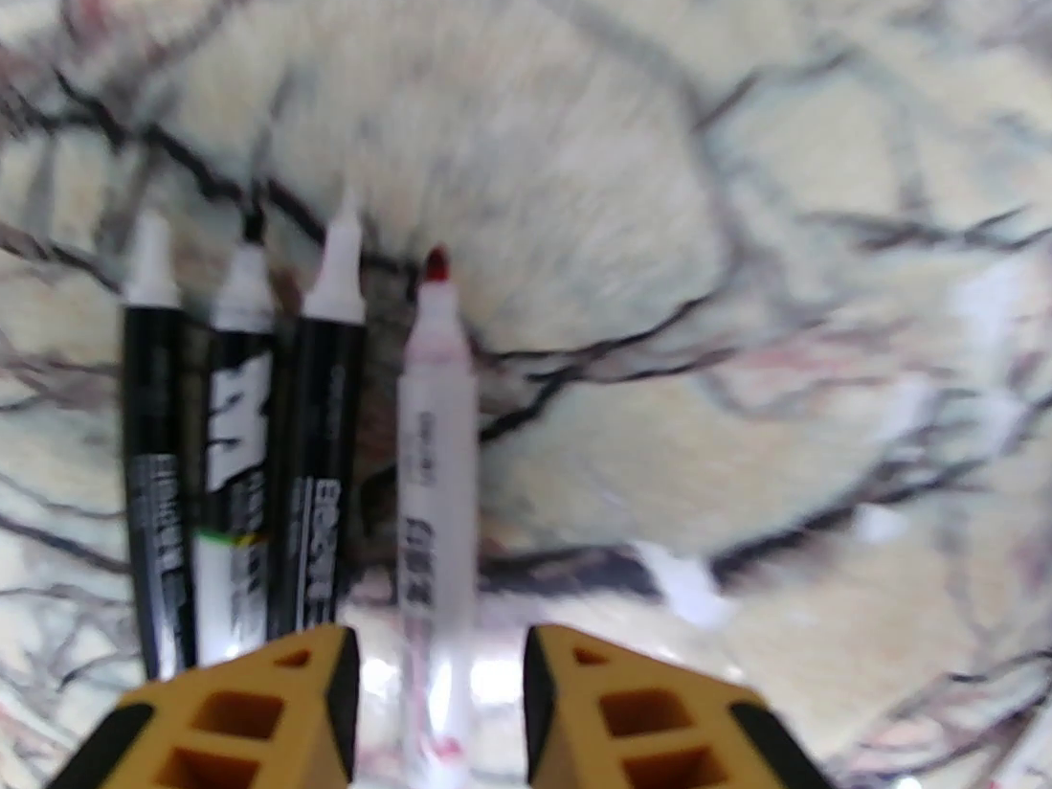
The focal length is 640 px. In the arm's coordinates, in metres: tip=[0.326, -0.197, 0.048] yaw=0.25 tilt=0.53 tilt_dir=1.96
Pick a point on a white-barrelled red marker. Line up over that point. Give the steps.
White-barrelled red marker: at (436, 439)
Going straight down, the gripper lands at: (422, 574)
Offset right in the picture ≈ 0.003 m
Offset up in the picture ≈ 0.027 m
Picture right, in the arm's axes = (cos(yaw), sin(yaw)) = (cos(0.25), sin(0.25)) = (0.969, 0.247)
Picture up, in the arm's axes = (-sin(yaw), cos(yaw)) = (-0.247, 0.969)
Move = offset right × picture right + offset up × picture up = 0.003 × (0.969, 0.247) + 0.027 × (-0.247, 0.969) = (-0.004, 0.027) m
New position = tip + move = (0.326, -0.197) + (-0.004, 0.027) = (0.322, -0.170) m
Distance to move = √((-0.004)² + 0.027²) = 0.027 m
Lined up before the move (within 0.02 m)? 0.027 ≥ 0.02, so no
